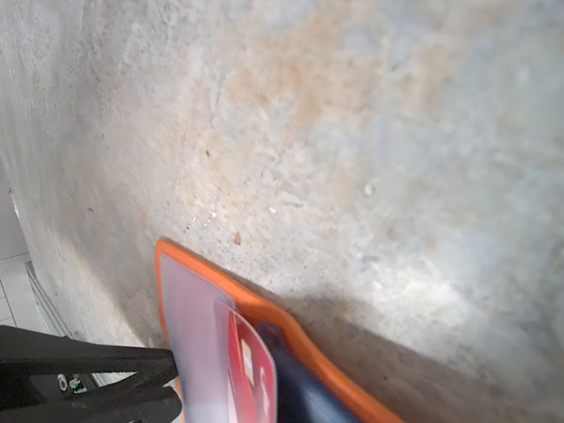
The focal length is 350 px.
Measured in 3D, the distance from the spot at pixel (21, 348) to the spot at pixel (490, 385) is 16.4 centimeters.
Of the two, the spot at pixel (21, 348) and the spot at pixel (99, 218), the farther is the spot at pixel (99, 218).
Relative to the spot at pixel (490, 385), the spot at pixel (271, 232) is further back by 3.4 centimeters.
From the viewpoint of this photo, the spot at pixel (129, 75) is 13.3 centimeters away.
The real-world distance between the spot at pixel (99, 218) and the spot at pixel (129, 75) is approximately 9.8 centimeters.
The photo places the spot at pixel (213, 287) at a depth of 11.6 centimeters.
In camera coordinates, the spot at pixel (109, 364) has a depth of 14.0 centimeters.
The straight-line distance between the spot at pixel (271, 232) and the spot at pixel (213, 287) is 3.6 centimeters.
